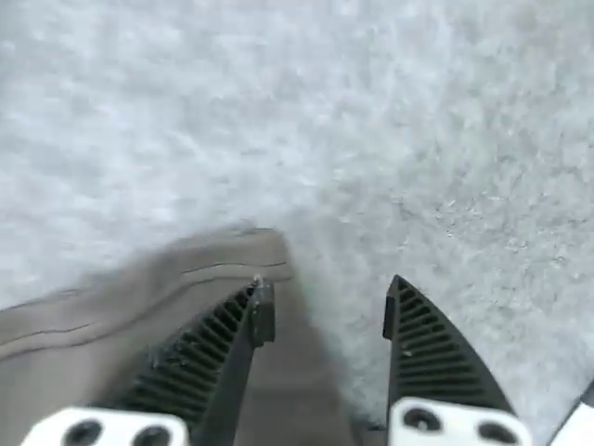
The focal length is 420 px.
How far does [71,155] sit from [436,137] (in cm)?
12.3

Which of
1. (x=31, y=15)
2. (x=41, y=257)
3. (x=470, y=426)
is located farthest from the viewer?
(x=41, y=257)

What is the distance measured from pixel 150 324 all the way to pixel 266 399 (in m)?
0.060

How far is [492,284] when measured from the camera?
170 mm

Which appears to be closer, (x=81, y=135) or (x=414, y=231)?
(x=81, y=135)

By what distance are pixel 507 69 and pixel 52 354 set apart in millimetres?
187

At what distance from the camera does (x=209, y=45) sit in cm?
13.1

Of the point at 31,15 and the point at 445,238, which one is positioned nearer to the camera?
the point at 31,15

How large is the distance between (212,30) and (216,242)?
6.9cm

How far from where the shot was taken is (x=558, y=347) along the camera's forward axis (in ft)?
0.601

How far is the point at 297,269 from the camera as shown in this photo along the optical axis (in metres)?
0.158

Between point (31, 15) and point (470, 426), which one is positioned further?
point (31, 15)

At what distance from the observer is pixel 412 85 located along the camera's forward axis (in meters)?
0.142

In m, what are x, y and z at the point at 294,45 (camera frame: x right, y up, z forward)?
(0.003, 0.055, 0.134)

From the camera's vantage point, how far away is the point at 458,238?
162 millimetres

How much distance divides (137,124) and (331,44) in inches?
2.65

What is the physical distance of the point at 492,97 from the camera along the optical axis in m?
0.147

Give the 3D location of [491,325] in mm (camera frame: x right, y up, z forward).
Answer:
(85, -44, 176)

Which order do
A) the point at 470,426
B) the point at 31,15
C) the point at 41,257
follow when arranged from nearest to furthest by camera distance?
the point at 470,426 < the point at 31,15 < the point at 41,257

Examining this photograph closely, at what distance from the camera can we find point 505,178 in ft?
0.514

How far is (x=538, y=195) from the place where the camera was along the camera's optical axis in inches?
6.31

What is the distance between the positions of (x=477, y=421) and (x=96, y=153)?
0.127 metres

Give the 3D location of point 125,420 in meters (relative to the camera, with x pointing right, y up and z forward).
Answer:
(-0.028, -0.035, 0.073)
